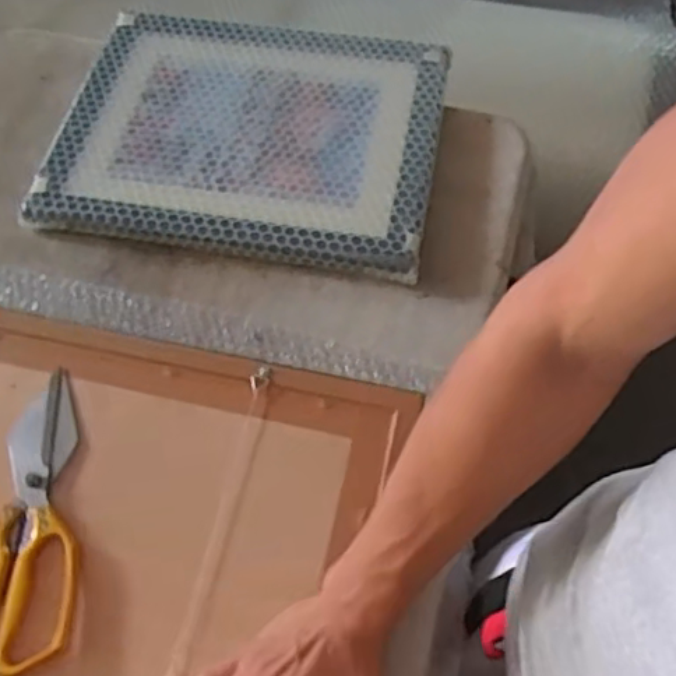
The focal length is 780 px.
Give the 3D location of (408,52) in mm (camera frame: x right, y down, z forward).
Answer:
(74, -300, 824)

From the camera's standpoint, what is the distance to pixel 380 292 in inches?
26.78

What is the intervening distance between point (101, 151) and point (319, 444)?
1.220ft

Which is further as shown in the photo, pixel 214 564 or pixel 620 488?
pixel 214 564

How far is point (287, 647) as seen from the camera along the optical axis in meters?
0.475

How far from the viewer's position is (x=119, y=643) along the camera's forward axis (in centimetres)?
51.2

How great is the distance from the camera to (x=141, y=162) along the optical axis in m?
0.742

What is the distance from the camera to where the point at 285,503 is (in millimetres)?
571

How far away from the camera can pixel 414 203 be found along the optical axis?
0.706 meters

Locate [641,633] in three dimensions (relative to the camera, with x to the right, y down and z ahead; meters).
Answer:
(0.119, 0.116, 0.306)

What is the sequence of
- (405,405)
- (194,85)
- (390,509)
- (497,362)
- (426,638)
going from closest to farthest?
(497,362), (390,509), (426,638), (405,405), (194,85)

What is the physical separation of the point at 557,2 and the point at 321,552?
85.3 cm

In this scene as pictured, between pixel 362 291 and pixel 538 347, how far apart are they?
1.073 feet

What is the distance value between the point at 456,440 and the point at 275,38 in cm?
59.0

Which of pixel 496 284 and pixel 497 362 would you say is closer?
pixel 497 362

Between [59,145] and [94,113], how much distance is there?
58mm

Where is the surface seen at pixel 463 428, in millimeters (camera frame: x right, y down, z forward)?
(64, 47, 402)

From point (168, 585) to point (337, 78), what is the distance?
530 mm

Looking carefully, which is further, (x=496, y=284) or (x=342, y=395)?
(x=496, y=284)

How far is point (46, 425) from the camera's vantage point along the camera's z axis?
1.945 feet

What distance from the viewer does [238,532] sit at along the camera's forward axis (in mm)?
557

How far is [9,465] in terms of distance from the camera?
583 millimetres

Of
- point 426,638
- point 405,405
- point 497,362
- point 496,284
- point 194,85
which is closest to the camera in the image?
point 497,362
